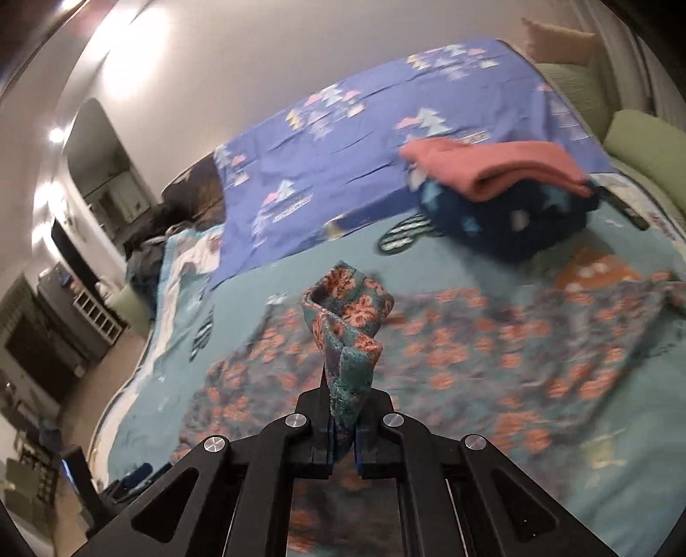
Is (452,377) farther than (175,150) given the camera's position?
No

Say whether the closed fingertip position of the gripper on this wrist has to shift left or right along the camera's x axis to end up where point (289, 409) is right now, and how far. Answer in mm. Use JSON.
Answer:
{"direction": "left", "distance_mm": 55}

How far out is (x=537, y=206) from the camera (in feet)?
0.716

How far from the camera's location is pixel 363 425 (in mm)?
78

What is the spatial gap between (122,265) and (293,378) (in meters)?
2.939

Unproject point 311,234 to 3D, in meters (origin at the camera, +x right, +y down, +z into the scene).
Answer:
(-0.087, -0.176, 0.668)

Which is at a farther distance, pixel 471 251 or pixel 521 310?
pixel 471 251

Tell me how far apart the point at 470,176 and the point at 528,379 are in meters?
0.176

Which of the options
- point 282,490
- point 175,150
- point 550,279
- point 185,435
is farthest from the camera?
point 175,150

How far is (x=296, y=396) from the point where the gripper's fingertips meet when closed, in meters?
0.144

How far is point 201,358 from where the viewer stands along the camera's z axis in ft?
1.778

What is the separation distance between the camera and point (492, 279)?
10.11 inches

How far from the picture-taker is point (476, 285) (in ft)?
0.857

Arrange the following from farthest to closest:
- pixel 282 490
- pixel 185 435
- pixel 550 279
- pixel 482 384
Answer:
1. pixel 185 435
2. pixel 550 279
3. pixel 482 384
4. pixel 282 490

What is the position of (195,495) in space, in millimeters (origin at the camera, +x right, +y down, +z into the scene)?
(-35, 46, 42)

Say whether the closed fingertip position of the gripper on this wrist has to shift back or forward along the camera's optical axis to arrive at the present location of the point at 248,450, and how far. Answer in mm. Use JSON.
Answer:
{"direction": "back", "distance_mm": 63}

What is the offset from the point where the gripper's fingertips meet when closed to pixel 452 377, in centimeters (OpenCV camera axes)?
(8.8, 2.7, 7.2)

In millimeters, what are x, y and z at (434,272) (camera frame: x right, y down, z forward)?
(108, -36, 306)

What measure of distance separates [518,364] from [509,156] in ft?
0.626

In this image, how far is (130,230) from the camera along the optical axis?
2.643 meters

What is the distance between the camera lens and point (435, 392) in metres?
0.199

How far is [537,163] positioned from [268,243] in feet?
2.485

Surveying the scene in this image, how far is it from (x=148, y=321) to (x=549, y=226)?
137.8 cm

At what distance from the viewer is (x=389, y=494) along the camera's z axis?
0.150 m

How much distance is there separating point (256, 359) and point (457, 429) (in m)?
0.261

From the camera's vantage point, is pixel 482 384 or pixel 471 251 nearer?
pixel 482 384

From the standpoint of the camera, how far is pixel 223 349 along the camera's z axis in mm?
456
